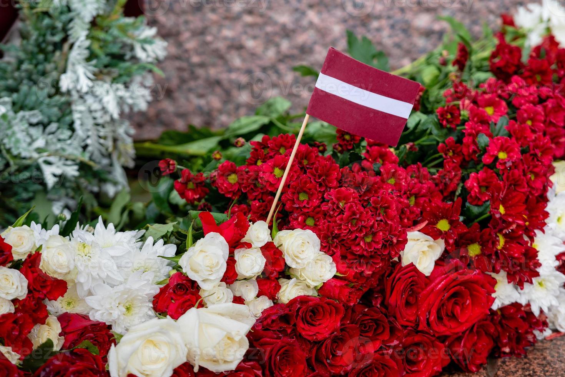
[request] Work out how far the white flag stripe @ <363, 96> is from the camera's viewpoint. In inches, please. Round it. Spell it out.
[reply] Twenty-four inches.
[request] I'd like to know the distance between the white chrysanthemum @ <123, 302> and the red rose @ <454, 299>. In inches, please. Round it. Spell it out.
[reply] Ten inches.
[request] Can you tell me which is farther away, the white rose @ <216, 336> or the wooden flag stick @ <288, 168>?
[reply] The wooden flag stick.
